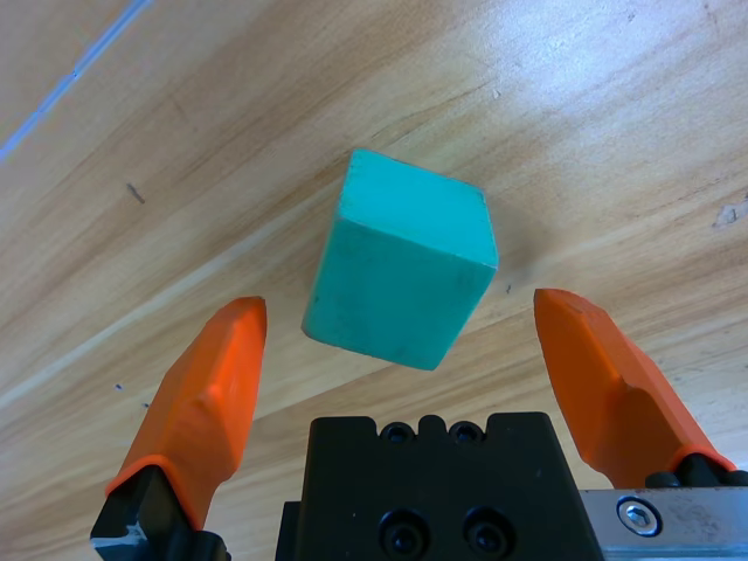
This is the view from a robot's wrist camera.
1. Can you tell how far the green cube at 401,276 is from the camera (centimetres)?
Estimated at 11.0 centimetres.
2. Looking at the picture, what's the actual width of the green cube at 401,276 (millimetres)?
I'd estimate 40 millimetres.
